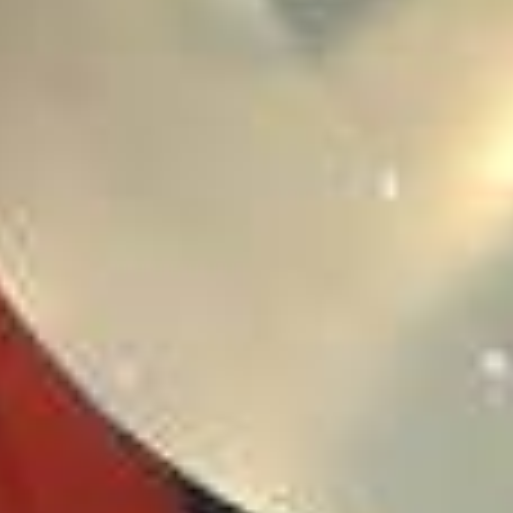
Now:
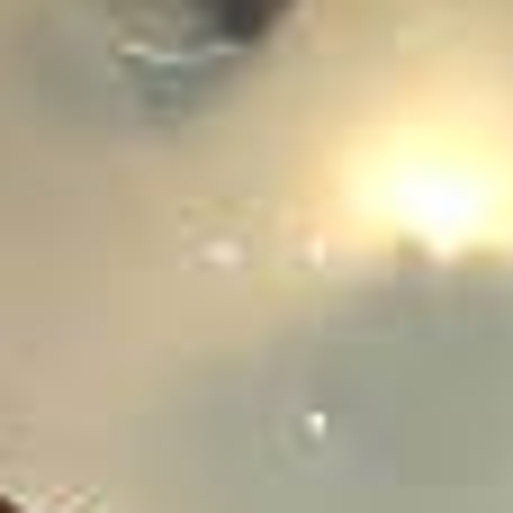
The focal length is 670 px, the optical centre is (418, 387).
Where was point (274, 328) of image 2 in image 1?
[444, 263]
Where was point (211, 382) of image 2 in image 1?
[377, 324]
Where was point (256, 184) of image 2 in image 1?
[417, 109]
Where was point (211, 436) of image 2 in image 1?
[378, 382]
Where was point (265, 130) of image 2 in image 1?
[423, 52]
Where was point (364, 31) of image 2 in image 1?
out of view
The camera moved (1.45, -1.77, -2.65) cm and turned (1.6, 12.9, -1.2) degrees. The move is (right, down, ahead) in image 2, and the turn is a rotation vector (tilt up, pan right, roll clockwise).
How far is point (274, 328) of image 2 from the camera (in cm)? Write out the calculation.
In image 1: (444, 263)
Lens distortion: small
Corrected for the turn = (444, 263) rotated by (-1.6, -12.9, 1.2) degrees = (294, 279)
Shift in y = 279 - 328 = -49 px
Pixels from centre = 279 - 387 = -108 px
Depth = (focal length × move down - pixels from centre × move ahead) / shift = (670 × (-1.77) - (-108) × (-2.65)) / (-49) = (-1185.9 - 286.2) / (-49) = -1472.1 / (-49) = 30.0 cm
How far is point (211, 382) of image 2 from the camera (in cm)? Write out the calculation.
In image 1: (377, 324)
Lens distortion: small
Corrected for the turn = (377, 324) rotated by (-1.6, -12.9, 1.2) degrees = (222, 338)
Shift in y = 338 - 382 = -44 px
Pixels from centre = 338 - 387 = -49 px
Depth = (focal length × move down - pixels from centre × move ahead) / shift = (670 × (-1.77) - (-49) × (-2.65)) / (-44) = (-1185.9 - 129.85) / (-44) = -1315.75 / (-44) = 29.9 cm
